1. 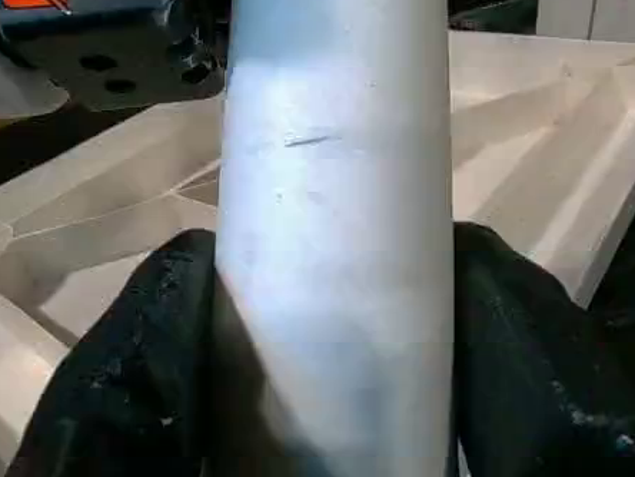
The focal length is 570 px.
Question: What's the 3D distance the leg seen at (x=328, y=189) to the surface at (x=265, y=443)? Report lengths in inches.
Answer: 1.5

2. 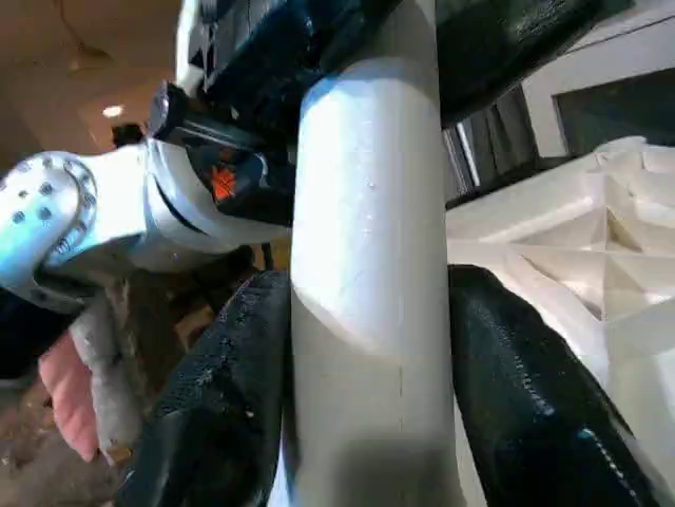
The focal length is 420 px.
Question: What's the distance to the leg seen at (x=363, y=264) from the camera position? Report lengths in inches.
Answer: 3.7

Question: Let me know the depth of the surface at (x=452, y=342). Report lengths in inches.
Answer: 3.8

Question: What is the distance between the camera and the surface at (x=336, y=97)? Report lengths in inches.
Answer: 4.3

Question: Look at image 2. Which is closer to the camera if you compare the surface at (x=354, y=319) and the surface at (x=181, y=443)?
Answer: surface at (x=181, y=443)

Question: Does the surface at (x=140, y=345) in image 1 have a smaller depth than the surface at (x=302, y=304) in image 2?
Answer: Yes.

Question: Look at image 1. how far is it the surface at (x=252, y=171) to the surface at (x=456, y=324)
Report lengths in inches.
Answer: 1.6

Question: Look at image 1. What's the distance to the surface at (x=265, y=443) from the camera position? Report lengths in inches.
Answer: 3.3

